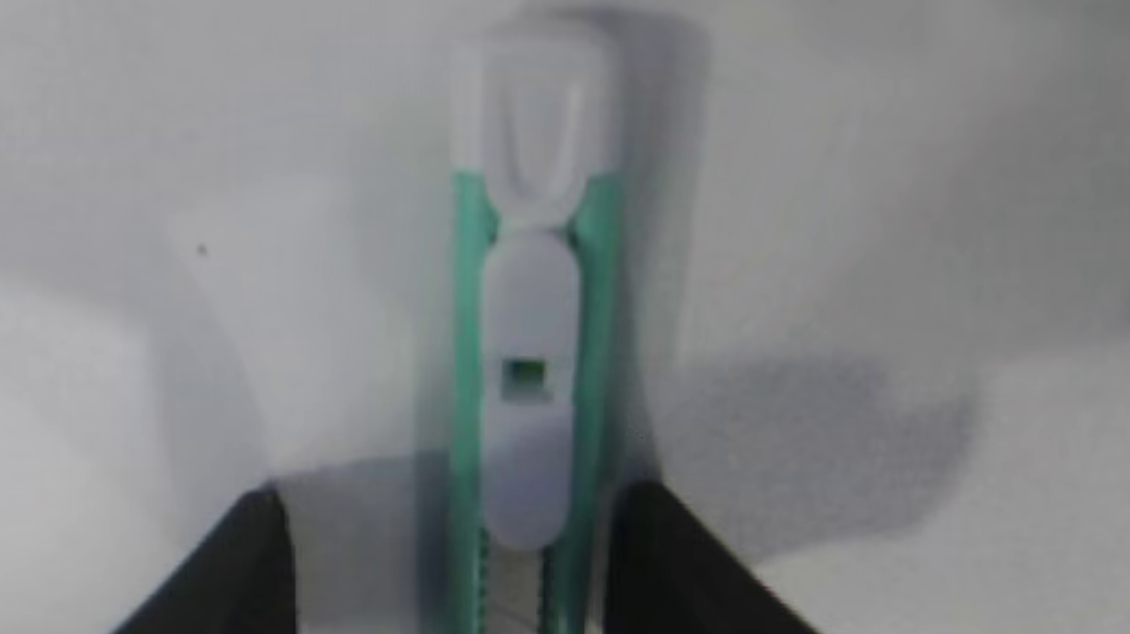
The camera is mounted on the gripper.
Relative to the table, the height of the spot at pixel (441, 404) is 0.000 metres.
